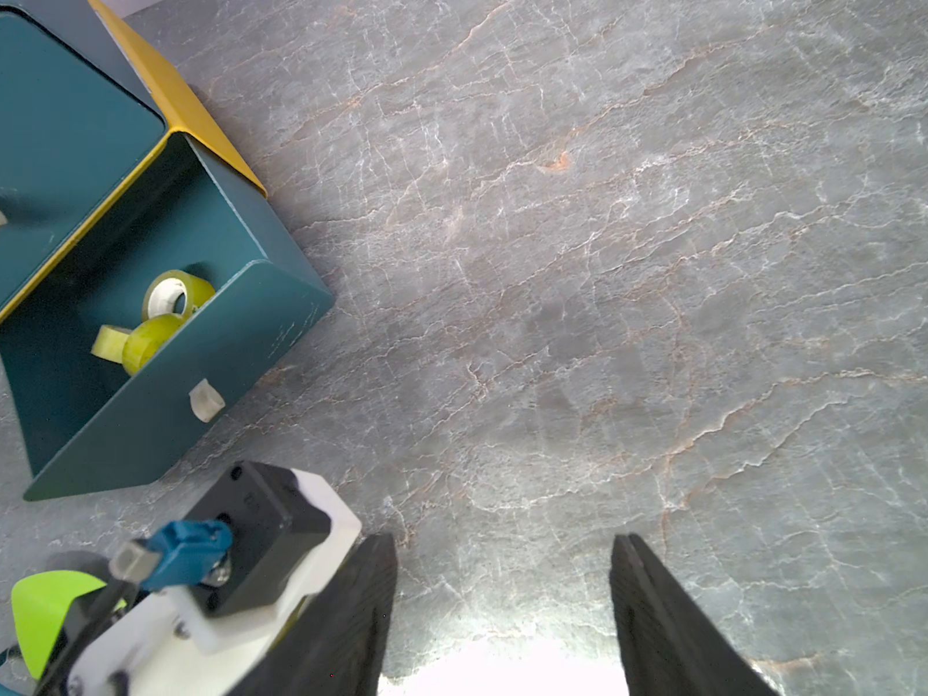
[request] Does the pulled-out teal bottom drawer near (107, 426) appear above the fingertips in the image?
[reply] yes
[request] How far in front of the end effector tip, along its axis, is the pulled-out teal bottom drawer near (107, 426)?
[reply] 11 centimetres
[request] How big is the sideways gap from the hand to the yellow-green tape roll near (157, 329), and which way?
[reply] left: 22 centimetres
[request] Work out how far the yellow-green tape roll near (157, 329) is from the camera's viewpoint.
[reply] 25 centimetres
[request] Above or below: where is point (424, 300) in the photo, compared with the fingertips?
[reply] above
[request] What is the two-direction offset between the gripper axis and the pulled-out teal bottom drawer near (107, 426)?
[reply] left: 22 centimetres, down: 5 centimetres
